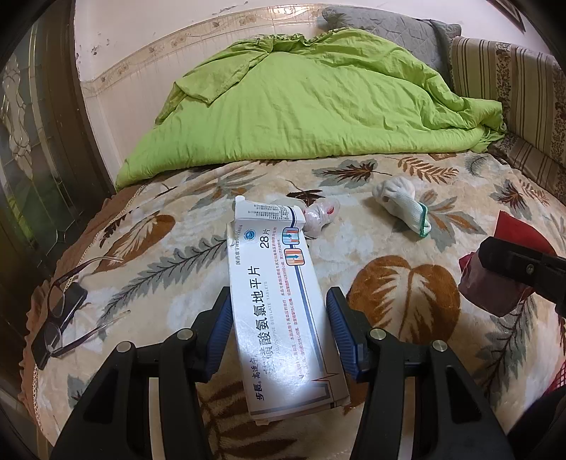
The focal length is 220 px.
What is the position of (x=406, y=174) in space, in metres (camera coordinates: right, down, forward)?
(0.248, -0.122, 0.372)

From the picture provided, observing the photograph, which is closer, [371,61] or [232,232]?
[232,232]

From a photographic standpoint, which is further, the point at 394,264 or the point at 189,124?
the point at 189,124

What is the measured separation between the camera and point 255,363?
89mm

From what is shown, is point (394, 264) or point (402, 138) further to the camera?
point (402, 138)

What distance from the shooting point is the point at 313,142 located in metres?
0.463

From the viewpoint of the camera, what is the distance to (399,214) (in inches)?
9.94

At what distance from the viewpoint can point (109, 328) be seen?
0.564 ft

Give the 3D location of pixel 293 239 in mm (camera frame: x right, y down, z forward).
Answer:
(7, 2, 136)

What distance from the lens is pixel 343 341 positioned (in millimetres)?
85

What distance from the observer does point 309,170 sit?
1.424 ft

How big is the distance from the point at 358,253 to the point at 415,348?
168 mm

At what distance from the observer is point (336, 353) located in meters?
0.097

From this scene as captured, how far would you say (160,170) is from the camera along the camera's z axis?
1.582 feet

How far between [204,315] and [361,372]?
72 mm

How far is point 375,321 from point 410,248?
11.1 centimetres

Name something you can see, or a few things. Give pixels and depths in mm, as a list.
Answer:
- white medicine box [279,311]: 107 mm
- green duvet [311,106]: 486 mm

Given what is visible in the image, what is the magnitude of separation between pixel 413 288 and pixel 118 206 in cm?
61.3
